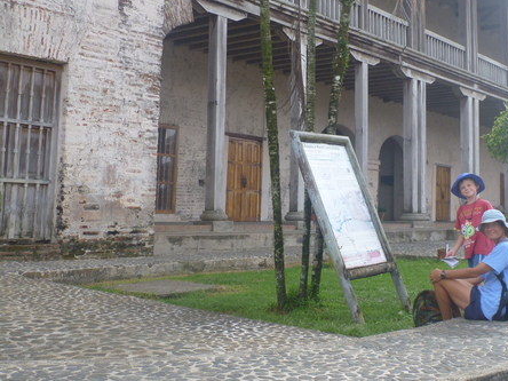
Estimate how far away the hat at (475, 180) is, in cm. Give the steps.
Edges: (451, 186), (485, 186)
Actual span ≈ 29.8 cm
Apparent span = 485 − 451 = 34 px
Focal length ≈ 680 px
Depth = focal length × actual span / apparent span = 680 × 29.8 / 34 = 596.0 cm
